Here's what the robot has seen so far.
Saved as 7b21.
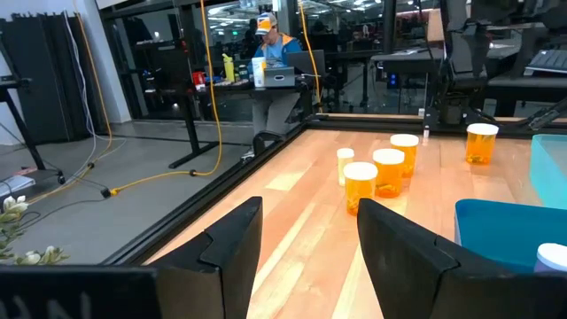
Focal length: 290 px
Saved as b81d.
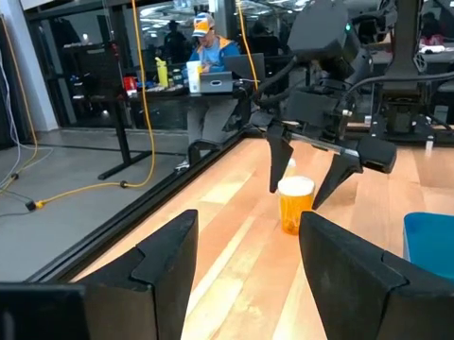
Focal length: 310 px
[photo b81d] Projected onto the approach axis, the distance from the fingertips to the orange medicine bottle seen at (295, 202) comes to 0.252 metres.
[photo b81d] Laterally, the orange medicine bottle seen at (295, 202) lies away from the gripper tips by 0.080 metres right.
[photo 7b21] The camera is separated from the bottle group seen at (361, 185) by 0.381 metres.
